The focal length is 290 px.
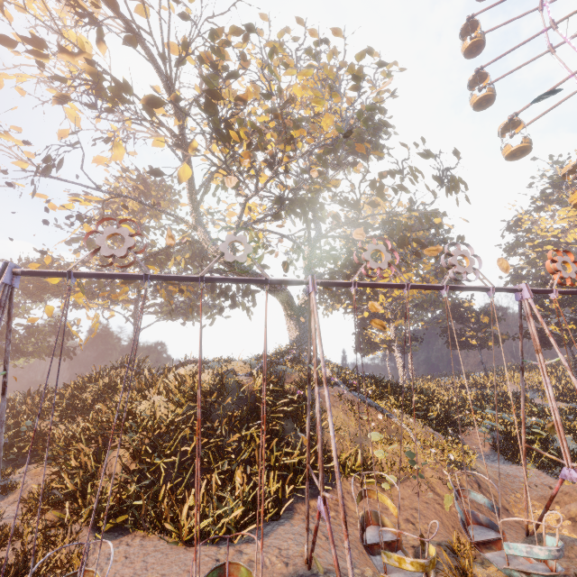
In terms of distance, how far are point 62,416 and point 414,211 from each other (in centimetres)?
2680

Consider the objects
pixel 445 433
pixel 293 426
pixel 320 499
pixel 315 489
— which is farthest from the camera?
pixel 445 433

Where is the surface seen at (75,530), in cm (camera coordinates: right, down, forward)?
(-570, 647, 771)

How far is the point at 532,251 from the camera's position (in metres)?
58.2

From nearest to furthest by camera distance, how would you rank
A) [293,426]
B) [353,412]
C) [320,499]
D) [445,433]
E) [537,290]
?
[320,499] → [537,290] → [293,426] → [353,412] → [445,433]

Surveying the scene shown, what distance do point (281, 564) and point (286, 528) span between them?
1.42 m

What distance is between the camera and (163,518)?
307 inches

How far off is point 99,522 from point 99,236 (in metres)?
8.09

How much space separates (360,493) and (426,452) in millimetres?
4661

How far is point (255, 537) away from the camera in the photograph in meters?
5.26

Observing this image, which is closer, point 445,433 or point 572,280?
point 445,433

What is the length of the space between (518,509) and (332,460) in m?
6.22

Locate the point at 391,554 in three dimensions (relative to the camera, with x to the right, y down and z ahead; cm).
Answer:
(196, 505, 546)

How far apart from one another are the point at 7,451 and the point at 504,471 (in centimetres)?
2353

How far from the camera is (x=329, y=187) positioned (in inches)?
808

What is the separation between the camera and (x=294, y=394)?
14.0 metres

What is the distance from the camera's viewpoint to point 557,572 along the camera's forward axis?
5.56m

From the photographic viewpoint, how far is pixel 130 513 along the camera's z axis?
828 cm

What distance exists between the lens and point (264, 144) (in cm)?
2248

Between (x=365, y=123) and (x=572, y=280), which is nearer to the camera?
(x=365, y=123)

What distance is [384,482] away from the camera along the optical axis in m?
10.1

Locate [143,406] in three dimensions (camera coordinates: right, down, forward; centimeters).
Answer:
(-624, 508, 1245)

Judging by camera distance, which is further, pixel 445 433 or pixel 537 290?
pixel 445 433
